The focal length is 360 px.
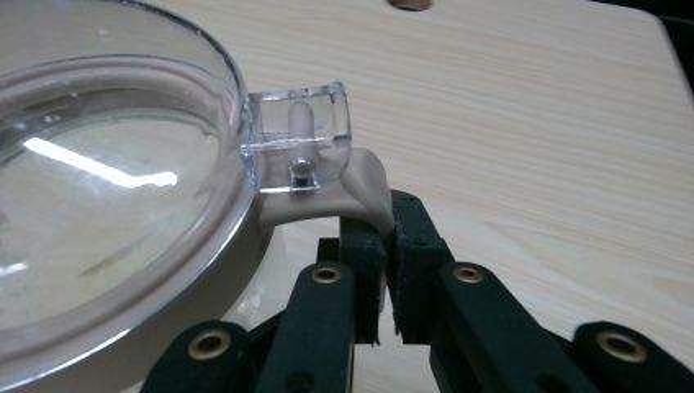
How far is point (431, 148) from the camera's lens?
0.782ft

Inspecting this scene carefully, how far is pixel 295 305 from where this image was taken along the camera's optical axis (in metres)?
0.064

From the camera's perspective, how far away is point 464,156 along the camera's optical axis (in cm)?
23.5

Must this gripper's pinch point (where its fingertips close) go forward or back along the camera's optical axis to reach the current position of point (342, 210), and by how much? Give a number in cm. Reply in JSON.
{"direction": "back", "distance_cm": 2.4}

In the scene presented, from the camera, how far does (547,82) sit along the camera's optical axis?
292 millimetres

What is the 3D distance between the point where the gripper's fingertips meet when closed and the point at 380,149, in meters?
0.130

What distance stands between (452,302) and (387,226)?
0.090ft

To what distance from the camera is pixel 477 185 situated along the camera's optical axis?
0.721ft

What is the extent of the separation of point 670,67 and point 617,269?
23.9cm

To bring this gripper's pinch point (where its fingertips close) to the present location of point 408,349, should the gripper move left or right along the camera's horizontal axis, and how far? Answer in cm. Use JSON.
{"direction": "right", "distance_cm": 1.9}

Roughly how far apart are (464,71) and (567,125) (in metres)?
0.090

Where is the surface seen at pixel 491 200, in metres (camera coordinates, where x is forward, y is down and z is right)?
(0.213, 0.003, 0.087)

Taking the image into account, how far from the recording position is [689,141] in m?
0.255

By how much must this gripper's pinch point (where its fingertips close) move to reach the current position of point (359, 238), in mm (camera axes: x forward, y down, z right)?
(-29, 3, -6)

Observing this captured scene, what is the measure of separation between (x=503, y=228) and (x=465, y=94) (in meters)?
0.124

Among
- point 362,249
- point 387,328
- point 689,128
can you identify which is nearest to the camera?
point 362,249

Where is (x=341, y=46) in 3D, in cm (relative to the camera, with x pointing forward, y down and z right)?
(31.2, -13.2, -0.4)

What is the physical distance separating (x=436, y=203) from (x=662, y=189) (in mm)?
150

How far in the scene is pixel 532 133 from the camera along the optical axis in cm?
25.3

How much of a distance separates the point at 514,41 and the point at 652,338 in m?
0.266

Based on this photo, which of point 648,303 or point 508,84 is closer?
point 648,303

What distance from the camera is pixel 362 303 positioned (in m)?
0.080

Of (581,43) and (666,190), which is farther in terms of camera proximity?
(581,43)

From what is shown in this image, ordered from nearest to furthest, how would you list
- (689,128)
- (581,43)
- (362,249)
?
(362,249)
(689,128)
(581,43)

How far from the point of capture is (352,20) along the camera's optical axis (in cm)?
34.2

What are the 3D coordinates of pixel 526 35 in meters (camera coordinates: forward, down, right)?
(0.339, -0.155, 0.173)

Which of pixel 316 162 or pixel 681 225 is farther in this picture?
pixel 681 225
